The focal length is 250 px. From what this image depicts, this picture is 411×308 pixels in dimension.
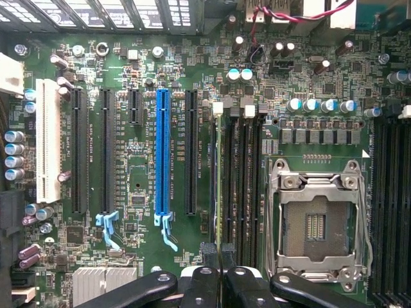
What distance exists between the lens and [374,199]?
194 mm

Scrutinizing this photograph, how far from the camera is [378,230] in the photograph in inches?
7.64

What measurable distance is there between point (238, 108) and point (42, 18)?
0.14m

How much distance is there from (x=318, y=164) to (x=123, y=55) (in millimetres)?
170

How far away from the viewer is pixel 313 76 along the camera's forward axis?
0.629 ft

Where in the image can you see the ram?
(218, 179)

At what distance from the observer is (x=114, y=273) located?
0.19 meters

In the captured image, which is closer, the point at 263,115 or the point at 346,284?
the point at 263,115

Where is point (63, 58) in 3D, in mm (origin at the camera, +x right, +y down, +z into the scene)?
(-105, -73, 186)

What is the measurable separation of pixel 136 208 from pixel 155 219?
0.02 meters

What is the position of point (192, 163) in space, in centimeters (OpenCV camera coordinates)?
(-0.9, 0.5, 18.7)

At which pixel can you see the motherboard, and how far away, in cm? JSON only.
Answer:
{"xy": [138, 173], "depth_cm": 19.1}

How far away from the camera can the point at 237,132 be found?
0.620ft

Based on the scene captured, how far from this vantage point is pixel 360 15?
0.18m

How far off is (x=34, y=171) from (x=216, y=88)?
15.0cm

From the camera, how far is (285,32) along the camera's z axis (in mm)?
188

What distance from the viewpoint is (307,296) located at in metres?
0.08

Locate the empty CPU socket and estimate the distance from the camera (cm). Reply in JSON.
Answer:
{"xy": [315, 225], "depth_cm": 19.3}
